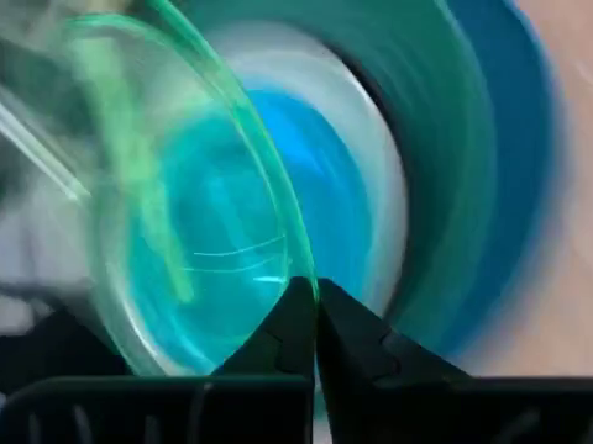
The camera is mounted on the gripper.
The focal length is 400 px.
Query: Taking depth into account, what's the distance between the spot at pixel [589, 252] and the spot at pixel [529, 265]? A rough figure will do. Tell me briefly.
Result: Best guess: 0.02 meters.
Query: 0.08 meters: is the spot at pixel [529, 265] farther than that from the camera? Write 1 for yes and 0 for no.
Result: 1
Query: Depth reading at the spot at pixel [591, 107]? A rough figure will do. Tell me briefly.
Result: Estimated at 0.16 meters.
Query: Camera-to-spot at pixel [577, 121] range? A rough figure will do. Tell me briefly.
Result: Around 0.16 meters.
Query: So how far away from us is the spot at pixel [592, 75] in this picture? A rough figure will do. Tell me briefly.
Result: About 0.16 meters from the camera.
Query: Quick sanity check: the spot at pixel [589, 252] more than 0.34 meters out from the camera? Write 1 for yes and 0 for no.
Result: 0
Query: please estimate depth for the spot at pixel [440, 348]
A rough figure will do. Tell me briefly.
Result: Close to 0.17 meters.
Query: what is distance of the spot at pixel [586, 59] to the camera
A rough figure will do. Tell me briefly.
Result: It's roughly 0.16 meters from the lens.
